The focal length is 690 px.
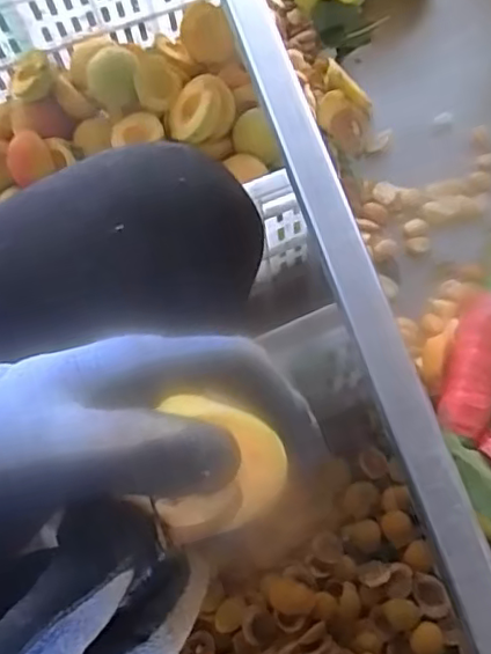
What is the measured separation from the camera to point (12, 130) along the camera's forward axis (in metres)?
0.806

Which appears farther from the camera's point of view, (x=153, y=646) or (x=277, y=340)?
(x=277, y=340)

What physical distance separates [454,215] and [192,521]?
0.828ft

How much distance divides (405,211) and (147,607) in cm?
27.2

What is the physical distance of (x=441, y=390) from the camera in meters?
0.340

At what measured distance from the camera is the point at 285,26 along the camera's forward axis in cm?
45.8

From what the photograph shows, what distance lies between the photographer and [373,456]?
73.9 cm

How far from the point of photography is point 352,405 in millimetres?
770

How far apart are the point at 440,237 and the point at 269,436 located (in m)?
0.213

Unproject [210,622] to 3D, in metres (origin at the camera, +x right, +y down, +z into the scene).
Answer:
(-0.034, 0.301, 0.684)

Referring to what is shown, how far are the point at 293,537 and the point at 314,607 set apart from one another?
7.1 centimetres

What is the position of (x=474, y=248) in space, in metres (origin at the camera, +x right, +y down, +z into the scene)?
(0.134, -0.045, 0.392)

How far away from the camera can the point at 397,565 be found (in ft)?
2.292

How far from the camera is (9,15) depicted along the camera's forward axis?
2.506ft

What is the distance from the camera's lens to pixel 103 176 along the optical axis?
0.403 m

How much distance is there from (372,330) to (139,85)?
54.7 centimetres

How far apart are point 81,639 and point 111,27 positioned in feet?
2.500

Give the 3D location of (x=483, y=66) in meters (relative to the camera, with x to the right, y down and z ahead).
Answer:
(0.160, -0.172, 0.458)

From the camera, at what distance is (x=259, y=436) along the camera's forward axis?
0.774ft
